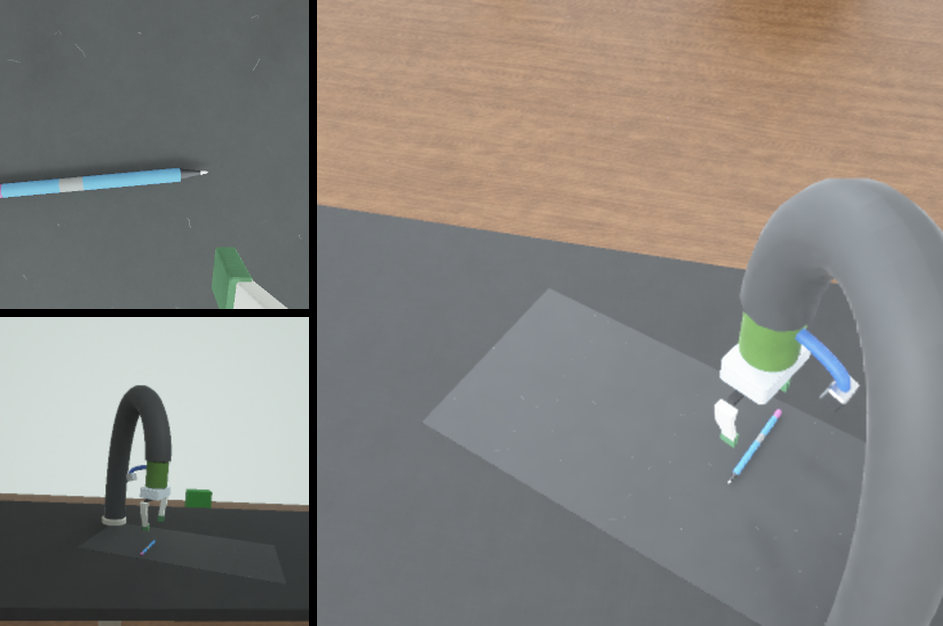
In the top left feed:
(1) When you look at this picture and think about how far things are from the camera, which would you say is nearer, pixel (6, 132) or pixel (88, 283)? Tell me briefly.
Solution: Pixel (6, 132).
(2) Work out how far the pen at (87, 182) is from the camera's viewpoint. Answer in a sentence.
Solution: The camera is 19.6 centimeters from the pen at (87, 182).
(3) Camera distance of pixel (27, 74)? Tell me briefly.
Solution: About 18.3 centimeters.
